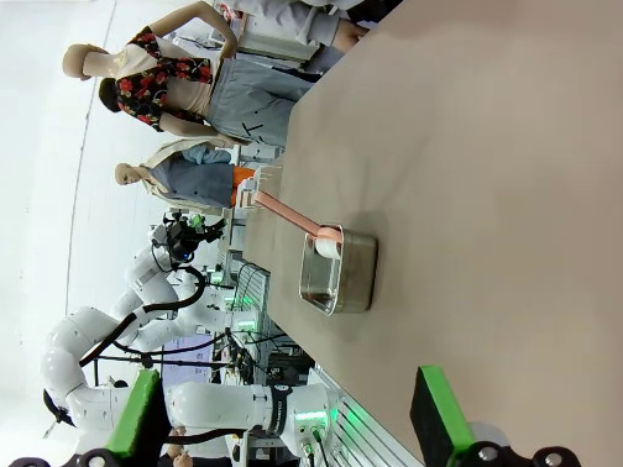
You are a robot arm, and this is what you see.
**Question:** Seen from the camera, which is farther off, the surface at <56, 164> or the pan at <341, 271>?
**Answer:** the surface at <56, 164>

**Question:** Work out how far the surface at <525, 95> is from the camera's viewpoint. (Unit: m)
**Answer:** 0.356 m

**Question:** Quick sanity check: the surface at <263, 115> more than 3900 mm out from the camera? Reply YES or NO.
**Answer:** NO

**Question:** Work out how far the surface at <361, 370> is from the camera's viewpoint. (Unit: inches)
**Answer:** 24.1 in

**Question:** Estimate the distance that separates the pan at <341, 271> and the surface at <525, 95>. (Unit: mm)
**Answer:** 320 mm

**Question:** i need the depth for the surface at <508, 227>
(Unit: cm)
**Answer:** 36.7 cm

